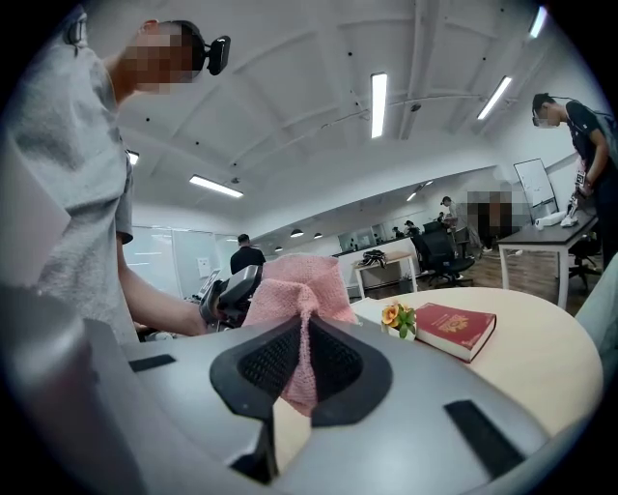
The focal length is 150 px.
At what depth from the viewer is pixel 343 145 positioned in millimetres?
3349

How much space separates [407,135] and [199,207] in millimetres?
5757

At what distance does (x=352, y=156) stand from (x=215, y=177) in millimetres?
3556

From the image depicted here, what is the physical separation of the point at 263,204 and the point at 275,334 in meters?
4.541

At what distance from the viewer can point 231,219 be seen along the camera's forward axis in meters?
4.342

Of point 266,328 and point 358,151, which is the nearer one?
point 266,328

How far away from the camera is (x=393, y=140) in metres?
3.022

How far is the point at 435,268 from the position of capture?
2059mm

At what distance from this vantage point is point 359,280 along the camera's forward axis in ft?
7.929

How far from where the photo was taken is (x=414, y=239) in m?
2.525

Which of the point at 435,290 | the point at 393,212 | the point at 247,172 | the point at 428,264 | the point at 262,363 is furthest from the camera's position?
the point at 393,212

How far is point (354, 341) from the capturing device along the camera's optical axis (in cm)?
6.7

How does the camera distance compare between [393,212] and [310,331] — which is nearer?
[310,331]

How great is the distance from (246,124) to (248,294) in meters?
3.356

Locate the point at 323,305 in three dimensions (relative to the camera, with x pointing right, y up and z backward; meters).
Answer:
(0.014, -0.050, -0.118)

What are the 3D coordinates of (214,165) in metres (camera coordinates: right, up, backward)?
(-2.122, 1.819, -2.763)

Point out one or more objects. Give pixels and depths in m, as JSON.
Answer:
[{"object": "pink cloth", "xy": [300, 291], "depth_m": 0.113}]

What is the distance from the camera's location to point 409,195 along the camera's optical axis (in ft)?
13.362
